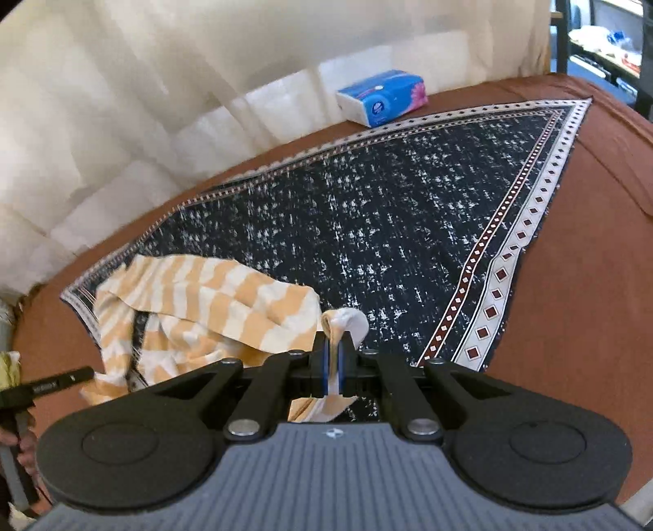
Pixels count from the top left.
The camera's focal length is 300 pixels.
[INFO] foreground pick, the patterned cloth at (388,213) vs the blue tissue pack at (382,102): the patterned cloth
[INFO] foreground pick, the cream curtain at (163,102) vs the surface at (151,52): the surface at (151,52)
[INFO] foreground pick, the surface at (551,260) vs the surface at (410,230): the surface at (551,260)
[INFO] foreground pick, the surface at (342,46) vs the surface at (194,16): the surface at (194,16)
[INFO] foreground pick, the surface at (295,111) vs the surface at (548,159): the surface at (548,159)
